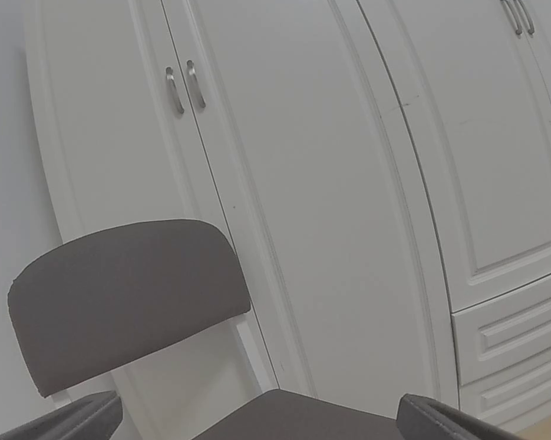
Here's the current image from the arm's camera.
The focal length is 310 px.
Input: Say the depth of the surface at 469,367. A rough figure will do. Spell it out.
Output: fifty-eight centimetres
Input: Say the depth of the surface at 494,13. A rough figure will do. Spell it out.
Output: fifty-six centimetres
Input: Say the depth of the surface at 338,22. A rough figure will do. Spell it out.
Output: fifty-eight centimetres
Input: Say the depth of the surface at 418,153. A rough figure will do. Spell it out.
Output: fifty-eight centimetres
